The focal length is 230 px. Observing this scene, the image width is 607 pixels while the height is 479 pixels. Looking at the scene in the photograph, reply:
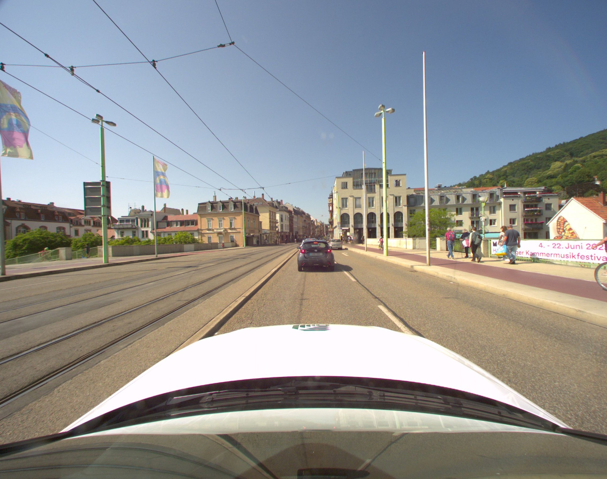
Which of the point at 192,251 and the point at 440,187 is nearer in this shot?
the point at 192,251

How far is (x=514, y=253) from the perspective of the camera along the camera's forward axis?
9985 millimetres

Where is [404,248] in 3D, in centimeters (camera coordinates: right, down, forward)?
(994, 105, 2332)

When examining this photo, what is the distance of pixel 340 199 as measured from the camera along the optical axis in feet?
162

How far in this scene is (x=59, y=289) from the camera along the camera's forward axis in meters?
8.01

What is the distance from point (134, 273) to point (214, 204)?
44.8 meters

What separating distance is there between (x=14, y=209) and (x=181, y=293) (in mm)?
89485

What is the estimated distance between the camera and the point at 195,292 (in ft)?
21.0

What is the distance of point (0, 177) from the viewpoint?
11.3 metres

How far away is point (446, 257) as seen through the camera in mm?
13457

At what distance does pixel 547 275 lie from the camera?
7.13 m

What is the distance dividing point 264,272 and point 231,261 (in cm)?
714

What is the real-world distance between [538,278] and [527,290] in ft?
6.72

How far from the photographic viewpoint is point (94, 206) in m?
17.1

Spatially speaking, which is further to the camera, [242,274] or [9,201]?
[9,201]

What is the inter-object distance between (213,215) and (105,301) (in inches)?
2008

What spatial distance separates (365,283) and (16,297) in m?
11.0

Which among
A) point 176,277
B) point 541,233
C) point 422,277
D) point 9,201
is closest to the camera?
point 422,277

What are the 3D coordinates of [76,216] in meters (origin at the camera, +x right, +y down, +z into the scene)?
(-77.44, -7.24, 75.99)

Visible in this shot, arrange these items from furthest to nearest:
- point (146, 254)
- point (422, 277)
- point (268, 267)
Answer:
point (146, 254) → point (268, 267) → point (422, 277)

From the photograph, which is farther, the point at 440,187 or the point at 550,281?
the point at 440,187

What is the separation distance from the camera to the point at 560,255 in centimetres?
926

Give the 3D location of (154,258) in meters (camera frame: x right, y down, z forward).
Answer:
(-14.44, 1.90, 21.38)
